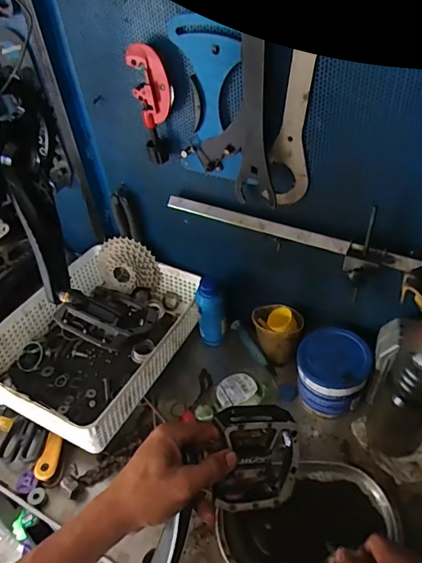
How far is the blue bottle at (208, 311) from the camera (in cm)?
74.9
